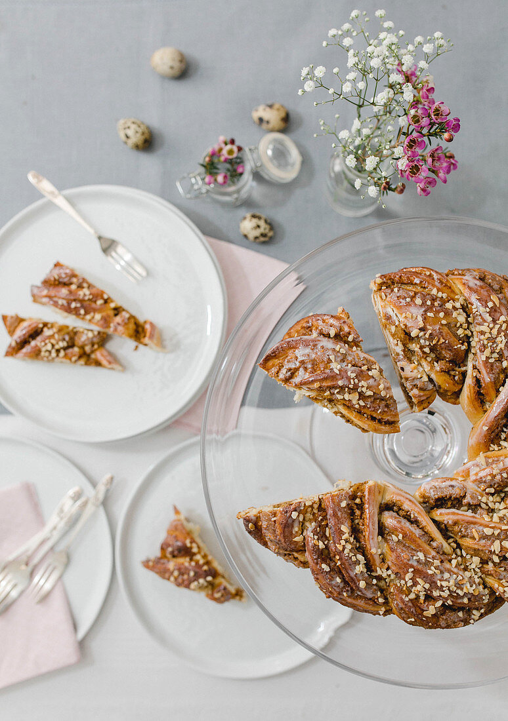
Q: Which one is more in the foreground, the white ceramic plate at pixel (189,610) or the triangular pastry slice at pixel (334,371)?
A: The triangular pastry slice, by the look of it.
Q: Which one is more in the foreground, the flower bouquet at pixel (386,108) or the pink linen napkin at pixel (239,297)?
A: The flower bouquet, by the look of it.
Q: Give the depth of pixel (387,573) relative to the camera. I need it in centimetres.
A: Around 48.1 centimetres.
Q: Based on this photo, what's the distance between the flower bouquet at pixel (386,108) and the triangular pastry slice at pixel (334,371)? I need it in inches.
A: Roughly 8.2 inches in a straight line.
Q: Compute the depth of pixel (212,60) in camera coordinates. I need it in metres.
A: Somewhere near 0.662 metres.
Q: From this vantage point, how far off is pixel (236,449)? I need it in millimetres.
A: Maybe 588 millimetres.
